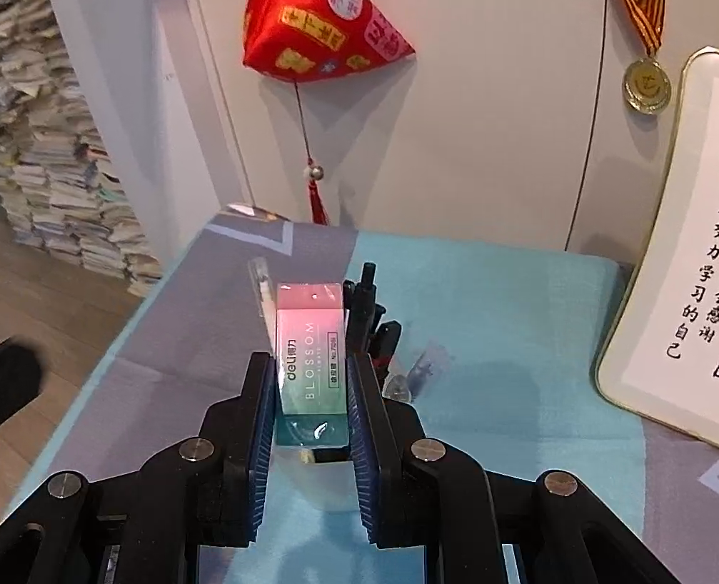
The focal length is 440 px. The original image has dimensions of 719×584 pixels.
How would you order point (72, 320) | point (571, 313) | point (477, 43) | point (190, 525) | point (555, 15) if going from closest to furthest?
point (190, 525) → point (571, 313) → point (555, 15) → point (477, 43) → point (72, 320)

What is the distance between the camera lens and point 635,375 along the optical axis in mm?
256

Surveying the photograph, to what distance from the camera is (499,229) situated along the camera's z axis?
2.038ft

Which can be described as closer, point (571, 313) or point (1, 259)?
point (571, 313)

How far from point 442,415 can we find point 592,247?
0.44 metres

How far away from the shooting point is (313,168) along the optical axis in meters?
0.50

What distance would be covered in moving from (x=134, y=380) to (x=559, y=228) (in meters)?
0.56

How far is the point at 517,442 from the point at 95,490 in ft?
0.85

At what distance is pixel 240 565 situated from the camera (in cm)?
22.3

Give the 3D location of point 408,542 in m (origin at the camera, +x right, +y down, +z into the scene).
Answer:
(0.010, 0.047, 0.073)

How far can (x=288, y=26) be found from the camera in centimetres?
34.6

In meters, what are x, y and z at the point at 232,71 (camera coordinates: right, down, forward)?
(-0.177, -0.313, 0.552)

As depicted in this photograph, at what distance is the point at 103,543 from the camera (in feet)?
0.20

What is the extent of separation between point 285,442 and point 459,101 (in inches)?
19.28

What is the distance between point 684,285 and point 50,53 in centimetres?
103.1

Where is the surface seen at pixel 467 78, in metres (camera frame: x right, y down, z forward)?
(0.135, -0.250, 0.471)

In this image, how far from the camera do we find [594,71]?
1.341 ft

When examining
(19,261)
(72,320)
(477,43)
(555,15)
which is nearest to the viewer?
(555,15)

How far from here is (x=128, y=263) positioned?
42.54 inches

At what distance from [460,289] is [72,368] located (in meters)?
1.04

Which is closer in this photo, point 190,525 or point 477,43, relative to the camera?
point 190,525

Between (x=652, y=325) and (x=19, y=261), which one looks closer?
(x=652, y=325)

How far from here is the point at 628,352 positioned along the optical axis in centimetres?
25.5
